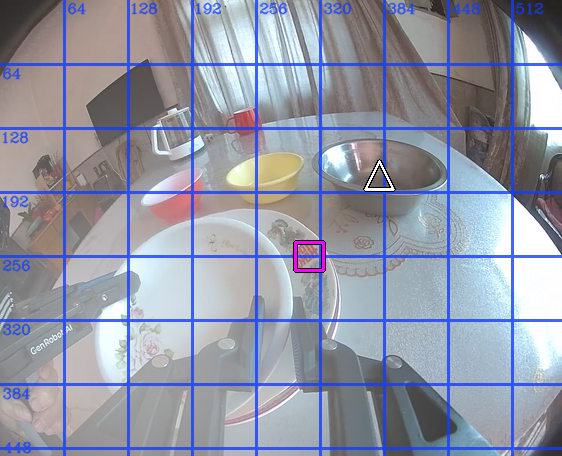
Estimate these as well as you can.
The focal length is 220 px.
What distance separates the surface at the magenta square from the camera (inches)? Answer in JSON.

{"result_in": 6.4}

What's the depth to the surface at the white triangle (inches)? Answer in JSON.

{"result_in": 10.8}

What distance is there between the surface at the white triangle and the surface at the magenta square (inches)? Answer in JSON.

{"result_in": 7.8}

